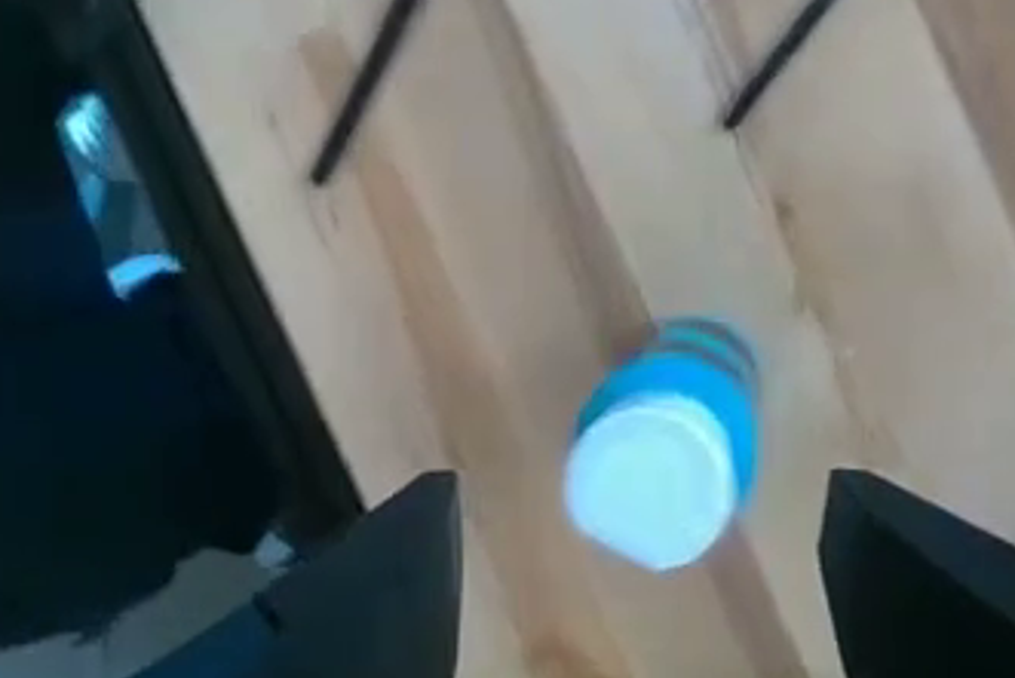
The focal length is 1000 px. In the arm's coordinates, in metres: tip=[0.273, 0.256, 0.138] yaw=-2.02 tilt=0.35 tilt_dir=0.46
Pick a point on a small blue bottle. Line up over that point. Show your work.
Small blue bottle: pixel (657, 449)
Where the gripper would land: (729, 390)
Offset right in the picture ≈ -0.009 m
Offset up in the picture ≈ -0.007 m
Picture right, in the arm's axes = (cos(yaw), sin(yaw)) = (cos(-2.02), sin(-2.02)) = (-0.434, -0.901)
Picture up, in the arm's axes = (-sin(yaw), cos(yaw)) = (0.901, -0.434)
Move = offset right * picture right + offset up * picture up = -0.009 * (-0.434, -0.901) + (-0.007) * (0.901, -0.434) = (-0.002, 0.011) m
Target = tip + move = (0.273, 0.256) + (-0.002, 0.011) = (0.271, 0.267) m
Distance to move = sqrt((-0.002)^2 + 0.011^2) = 0.011 m
Already lined up (within 0.02 m)? 0.011 < 0.02, so yes
